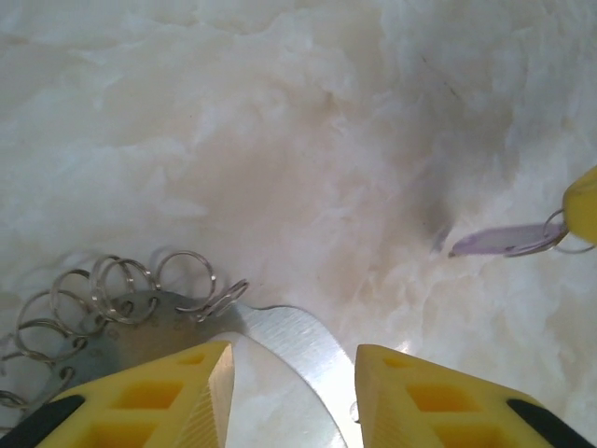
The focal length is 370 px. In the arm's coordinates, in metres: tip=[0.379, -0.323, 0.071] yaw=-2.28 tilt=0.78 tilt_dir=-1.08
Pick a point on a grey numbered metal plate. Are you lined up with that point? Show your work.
Grey numbered metal plate: pixel (286, 330)
Spot straight below the gripper: (248, 348)
Offset right in the picture ≈ 0.015 m
Offset up in the picture ≈ 0.007 m
Picture right, in the arm's axes = (cos(yaw), sin(yaw)) = (cos(-2.28), sin(-2.28)) = (-0.651, -0.759)
Picture up, in the arm's axes = (-sin(yaw), cos(yaw)) = (0.759, -0.651)
Move = offset right · picture right + offset up · picture up = 0.015 · (-0.651, -0.759) + 0.007 · (0.759, -0.651) = (-0.004, -0.016) m
New position = tip + move = (0.379, -0.323) + (-0.004, -0.016) = (0.375, -0.339) m
Distance to move = √((-0.004)² + (-0.016)²) = 0.016 m
Lined up (within 0.02 m)? 0.016 < 0.02, so yes
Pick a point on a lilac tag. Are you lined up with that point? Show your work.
Lilac tag: pixel (525, 237)
Spot straight below the gripper: (248, 348)
Offset right in the picture ≈ 0.100 m
Offset up in the picture ≈ 0.042 m
Picture right, in the arm's axes = (cos(yaw), sin(yaw)) = (cos(-2.28), sin(-2.28)) = (-0.651, -0.759)
Picture up, in the arm's axes = (-sin(yaw), cos(yaw)) = (0.759, -0.651)
Move = offset right · picture right + offset up · picture up = 0.100 · (-0.651, -0.759) + 0.042 · (0.759, -0.651) = (-0.033, -0.103) m
New position = tip + move = (0.379, -0.323) + (-0.033, -0.103) = (0.346, -0.426) m
Distance to move = √((-0.033)² + (-0.103)²) = 0.108 m
Lined up (within 0.02 m)? 0.108 ≥ 0.02, so no
